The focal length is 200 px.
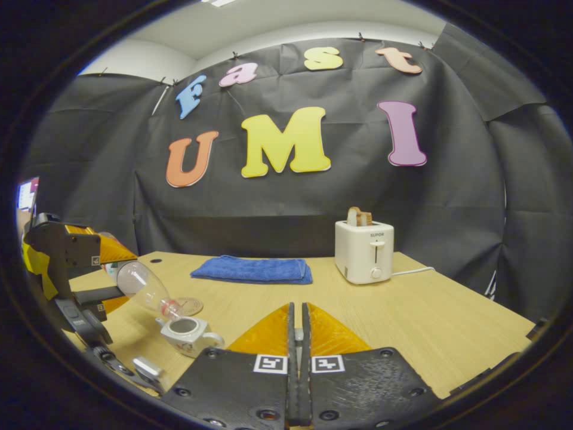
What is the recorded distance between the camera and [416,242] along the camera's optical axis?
0.573 m

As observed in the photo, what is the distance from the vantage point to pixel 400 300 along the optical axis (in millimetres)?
308

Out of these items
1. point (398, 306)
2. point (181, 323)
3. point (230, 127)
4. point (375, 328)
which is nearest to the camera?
point (181, 323)

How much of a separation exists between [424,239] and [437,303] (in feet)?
1.244

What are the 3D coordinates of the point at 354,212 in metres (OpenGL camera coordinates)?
(0.195, 0.007, -0.523)

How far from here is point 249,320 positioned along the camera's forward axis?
0.298m

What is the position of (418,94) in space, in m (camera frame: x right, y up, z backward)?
(0.522, 0.574, -0.485)

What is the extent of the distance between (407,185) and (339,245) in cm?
34.1

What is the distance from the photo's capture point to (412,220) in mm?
576

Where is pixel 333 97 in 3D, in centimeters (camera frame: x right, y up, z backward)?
(18.8, 56.7, -65.1)

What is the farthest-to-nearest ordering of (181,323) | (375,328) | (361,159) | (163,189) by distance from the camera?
(163,189)
(361,159)
(375,328)
(181,323)

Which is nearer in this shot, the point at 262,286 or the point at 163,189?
the point at 262,286

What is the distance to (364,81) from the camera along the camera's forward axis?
598 mm

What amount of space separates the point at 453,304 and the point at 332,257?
1.584ft

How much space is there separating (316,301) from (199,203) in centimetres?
69.4

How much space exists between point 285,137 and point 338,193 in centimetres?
33.4

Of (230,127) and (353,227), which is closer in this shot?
(353,227)

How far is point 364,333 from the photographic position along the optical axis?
8.94 inches

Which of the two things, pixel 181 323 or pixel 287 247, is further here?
pixel 287 247

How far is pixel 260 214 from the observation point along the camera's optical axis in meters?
0.726

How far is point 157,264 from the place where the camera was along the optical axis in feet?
2.047

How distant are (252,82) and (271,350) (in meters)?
1.149

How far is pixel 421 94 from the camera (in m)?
0.481
